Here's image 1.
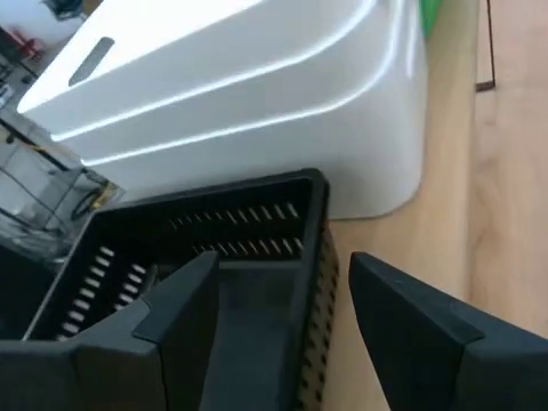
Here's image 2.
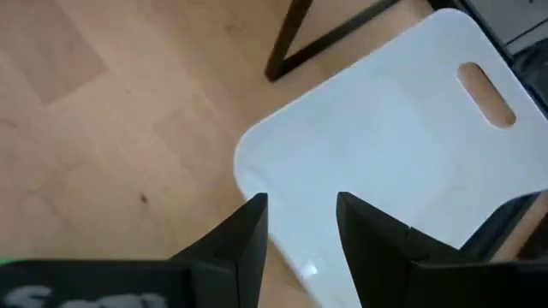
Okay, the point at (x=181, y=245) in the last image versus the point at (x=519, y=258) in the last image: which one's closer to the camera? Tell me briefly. The point at (x=181, y=245) in the last image, it seems.
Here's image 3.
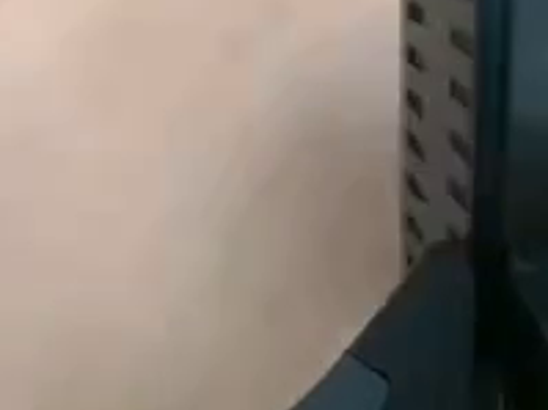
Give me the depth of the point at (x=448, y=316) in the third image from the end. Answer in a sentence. Its depth is about 6.9 centimetres.
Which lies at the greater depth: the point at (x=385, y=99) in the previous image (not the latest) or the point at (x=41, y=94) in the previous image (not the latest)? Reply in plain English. Probably the point at (x=385, y=99) in the previous image (not the latest).
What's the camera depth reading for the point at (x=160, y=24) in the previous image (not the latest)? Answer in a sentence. I'd estimate 22.2 centimetres.
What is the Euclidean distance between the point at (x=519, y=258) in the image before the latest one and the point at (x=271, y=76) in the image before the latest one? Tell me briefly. 27.0 centimetres
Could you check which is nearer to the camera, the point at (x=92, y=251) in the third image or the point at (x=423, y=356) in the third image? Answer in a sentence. I'd say the point at (x=423, y=356) in the third image.
